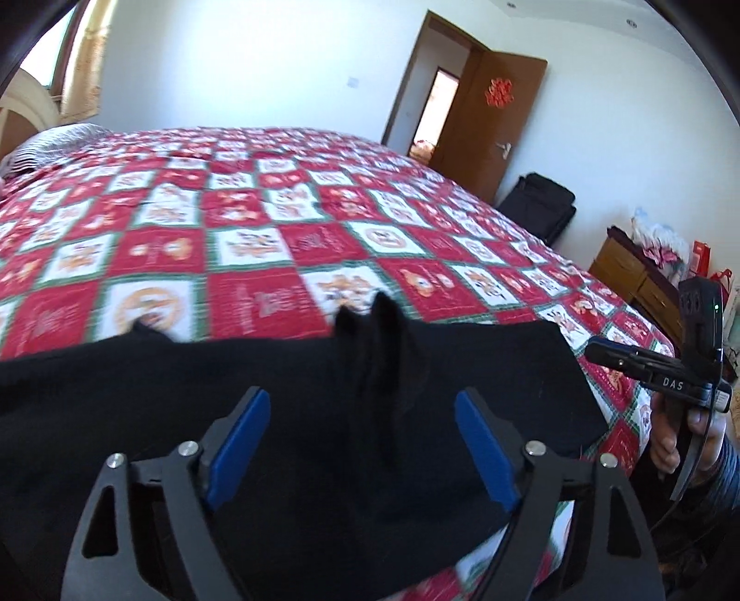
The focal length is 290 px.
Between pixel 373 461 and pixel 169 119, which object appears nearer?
pixel 373 461

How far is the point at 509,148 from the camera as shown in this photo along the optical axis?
1.958m

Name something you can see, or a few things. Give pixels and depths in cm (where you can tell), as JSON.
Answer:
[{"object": "brown door", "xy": [490, 120], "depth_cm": 202.0}, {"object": "black bag", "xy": [541, 208], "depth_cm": 182.3}, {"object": "wooden cabinet", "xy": [634, 278]}]

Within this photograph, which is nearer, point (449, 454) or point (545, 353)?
point (449, 454)

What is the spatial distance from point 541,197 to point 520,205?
8.10 inches

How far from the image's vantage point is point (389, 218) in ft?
1.413

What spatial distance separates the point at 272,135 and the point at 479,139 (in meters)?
2.218

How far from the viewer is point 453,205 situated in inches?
25.51

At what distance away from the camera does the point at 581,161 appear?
1486 millimetres

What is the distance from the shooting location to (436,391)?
17.3 centimetres

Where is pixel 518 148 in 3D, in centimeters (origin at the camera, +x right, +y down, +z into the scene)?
(144.3, -153.6, 197.5)

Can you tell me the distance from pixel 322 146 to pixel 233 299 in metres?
0.851

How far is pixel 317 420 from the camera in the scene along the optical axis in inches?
5.41

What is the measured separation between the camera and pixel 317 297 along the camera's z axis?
0.770ft

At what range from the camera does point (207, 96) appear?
4.521ft

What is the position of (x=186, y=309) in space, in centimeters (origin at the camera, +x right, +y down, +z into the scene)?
(-12.6, -0.4, 17.7)

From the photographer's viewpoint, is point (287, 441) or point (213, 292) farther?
point (213, 292)

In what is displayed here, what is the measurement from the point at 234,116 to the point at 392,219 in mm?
2059
